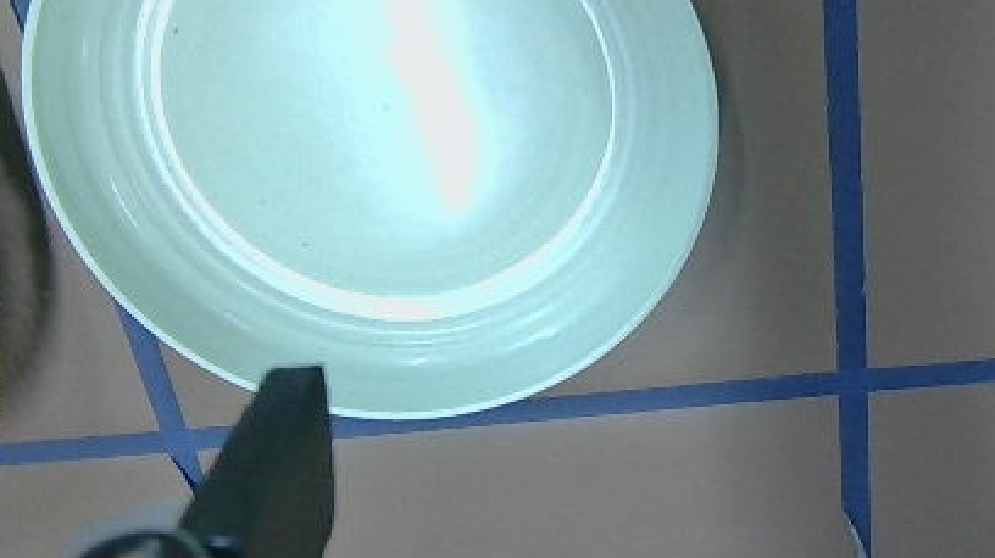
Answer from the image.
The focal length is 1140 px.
Give me the fingertip distance to the plate located at (84,164).
The fingertips are 9.5 inches from the plate located at (84,164).

